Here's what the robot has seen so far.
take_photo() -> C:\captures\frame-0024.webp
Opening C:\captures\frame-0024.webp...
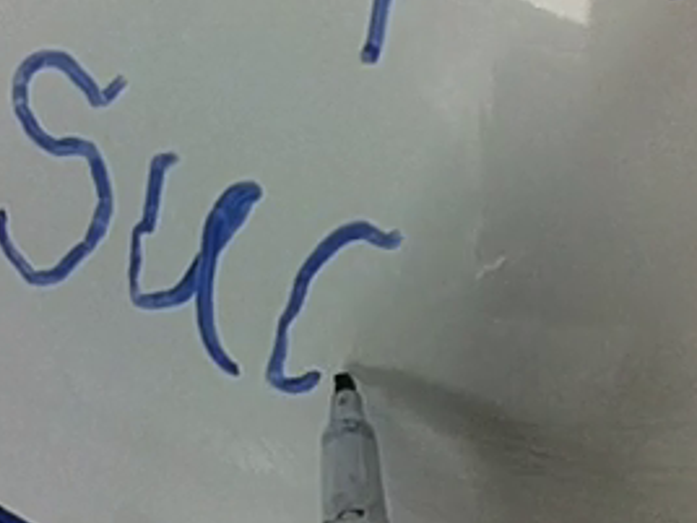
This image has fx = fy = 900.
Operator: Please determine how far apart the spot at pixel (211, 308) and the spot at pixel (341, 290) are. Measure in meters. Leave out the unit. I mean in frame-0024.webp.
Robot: 0.024
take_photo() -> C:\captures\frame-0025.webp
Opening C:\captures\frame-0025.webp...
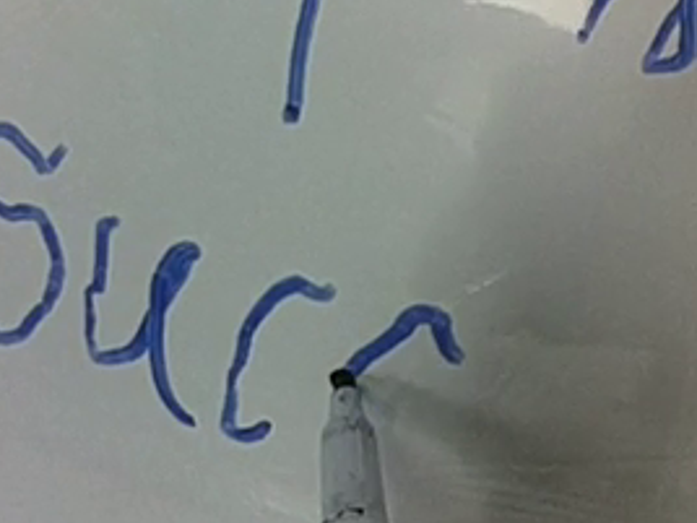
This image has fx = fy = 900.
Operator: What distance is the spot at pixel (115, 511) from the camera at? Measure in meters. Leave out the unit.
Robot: 0.169
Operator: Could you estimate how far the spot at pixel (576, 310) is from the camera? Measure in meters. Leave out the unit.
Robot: 0.123
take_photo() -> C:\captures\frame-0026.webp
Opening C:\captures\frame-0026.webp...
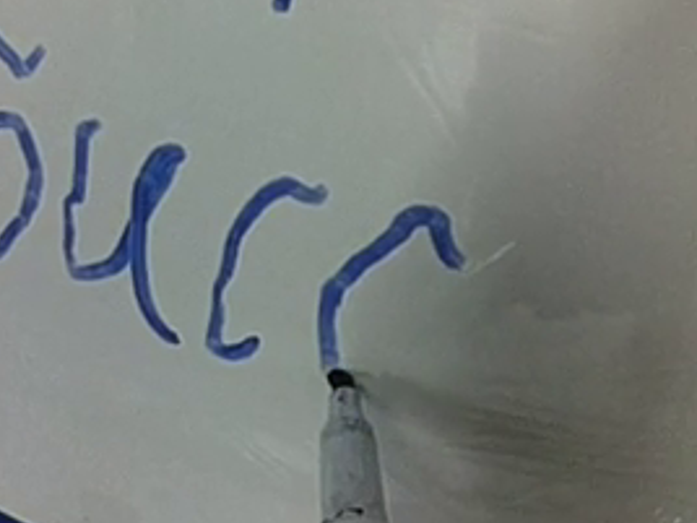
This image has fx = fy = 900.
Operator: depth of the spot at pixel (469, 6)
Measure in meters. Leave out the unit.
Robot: 0.108
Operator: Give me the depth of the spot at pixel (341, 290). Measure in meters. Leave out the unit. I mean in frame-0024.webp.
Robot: 0.137
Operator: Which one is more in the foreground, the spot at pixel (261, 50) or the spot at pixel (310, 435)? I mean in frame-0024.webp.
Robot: spot at pixel (261, 50)
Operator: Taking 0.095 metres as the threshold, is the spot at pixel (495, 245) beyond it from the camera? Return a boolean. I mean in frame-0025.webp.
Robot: true
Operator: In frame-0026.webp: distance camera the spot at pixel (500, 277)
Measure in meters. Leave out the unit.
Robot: 0.123
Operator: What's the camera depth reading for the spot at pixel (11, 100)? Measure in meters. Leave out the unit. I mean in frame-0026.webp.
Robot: 0.135
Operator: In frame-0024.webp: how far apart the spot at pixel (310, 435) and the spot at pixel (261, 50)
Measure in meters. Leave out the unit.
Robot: 0.065
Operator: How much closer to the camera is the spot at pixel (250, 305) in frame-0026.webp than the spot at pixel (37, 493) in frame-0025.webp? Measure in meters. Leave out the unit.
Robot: 0.037
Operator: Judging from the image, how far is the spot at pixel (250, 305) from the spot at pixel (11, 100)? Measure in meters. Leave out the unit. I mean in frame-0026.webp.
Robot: 0.051
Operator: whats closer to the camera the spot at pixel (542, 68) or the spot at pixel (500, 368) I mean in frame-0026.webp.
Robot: spot at pixel (542, 68)
